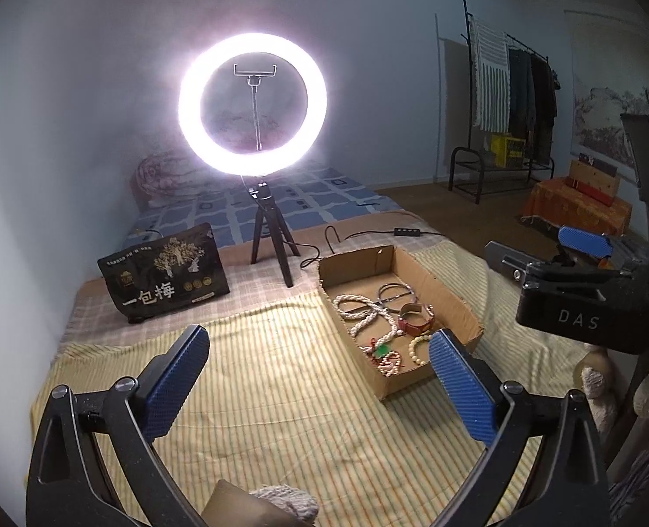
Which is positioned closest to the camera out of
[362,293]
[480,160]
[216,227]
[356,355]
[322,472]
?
[322,472]

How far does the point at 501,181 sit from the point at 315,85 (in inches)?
102.37

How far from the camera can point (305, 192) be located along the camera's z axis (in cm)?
106.7

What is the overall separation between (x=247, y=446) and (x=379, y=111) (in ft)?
6.74

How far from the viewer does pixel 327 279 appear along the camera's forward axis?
1.639 ft

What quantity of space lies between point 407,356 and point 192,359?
13.05 inches

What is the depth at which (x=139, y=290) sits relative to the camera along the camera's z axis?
0.42 metres

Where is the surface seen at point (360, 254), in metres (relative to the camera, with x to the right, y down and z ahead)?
(0.067, -0.016, 0.504)

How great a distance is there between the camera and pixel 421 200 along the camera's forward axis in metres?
1.85

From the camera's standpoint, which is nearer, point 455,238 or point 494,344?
point 494,344

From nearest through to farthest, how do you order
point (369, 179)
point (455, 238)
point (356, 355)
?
point (356, 355), point (455, 238), point (369, 179)

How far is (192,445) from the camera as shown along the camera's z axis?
0.25m

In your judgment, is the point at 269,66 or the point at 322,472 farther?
the point at 269,66

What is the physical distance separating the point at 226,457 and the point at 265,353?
17.4 cm

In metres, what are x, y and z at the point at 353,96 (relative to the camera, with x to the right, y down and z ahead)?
(0.211, -1.162, 1.620)

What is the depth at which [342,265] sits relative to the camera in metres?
0.50

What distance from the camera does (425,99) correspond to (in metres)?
1.78

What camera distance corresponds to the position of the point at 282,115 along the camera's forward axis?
41.6cm

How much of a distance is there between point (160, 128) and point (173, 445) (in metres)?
1.60

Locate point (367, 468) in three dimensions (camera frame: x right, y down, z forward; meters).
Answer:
(0.049, 0.229, 0.234)

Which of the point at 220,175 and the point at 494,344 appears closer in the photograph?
the point at 494,344

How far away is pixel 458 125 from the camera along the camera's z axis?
6.538ft

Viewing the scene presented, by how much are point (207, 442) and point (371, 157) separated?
2.01 metres
